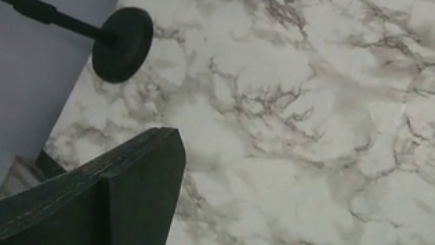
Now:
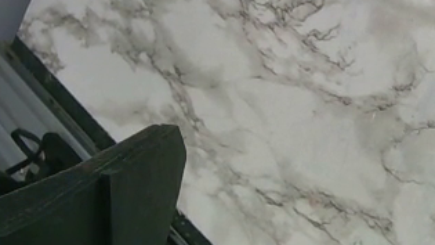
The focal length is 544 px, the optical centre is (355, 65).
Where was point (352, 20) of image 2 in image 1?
[322, 102]
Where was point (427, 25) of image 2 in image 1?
[377, 99]
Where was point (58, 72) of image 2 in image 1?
hidden
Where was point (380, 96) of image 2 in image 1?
[345, 157]
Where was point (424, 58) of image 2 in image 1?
[376, 124]
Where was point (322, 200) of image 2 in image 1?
out of view
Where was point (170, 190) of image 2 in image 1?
on the gripper
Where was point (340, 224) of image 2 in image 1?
out of view
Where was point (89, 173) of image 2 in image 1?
on the gripper
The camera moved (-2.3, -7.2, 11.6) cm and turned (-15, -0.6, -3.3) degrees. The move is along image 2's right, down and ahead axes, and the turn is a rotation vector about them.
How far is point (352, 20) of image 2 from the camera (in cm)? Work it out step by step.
Match in image 1: (322, 102)
Lens distortion: small
Corrected for the turn = (322, 102) rotated by (15, 0.6, 3.3) degrees = (329, -44)
Shift in y = -44 − 20 = -64 px
Pixels from centre = -44 − 65 = -109 px
Depth = (focal length × move down − pixels from centre × move ahead) / shift = (544 × (-7.2) − (-109) × 11.6) / (-64) = (-3916.8 − (-1264.4)) / (-64) = -2652.4 / (-64) = 41.4 cm
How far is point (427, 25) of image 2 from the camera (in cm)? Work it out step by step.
Match in image 1: (377, 99)
Lens distortion: small
Corrected for the turn = (377, 99) rotated by (15, 0.6, 3.3) degrees = (385, -43)
Shift in y = -43 − 25 = -68 px
Pixels from centre = -43 − 65 = -108 px
Depth = (focal length × move down − pixels from centre × move ahead) / shift = (544 × (-7.2) − (-108) × 11.6) / (-68) = (-3916.8 − (-1252.8)) / (-68) = -2664 / (-68) = 39.2 cm
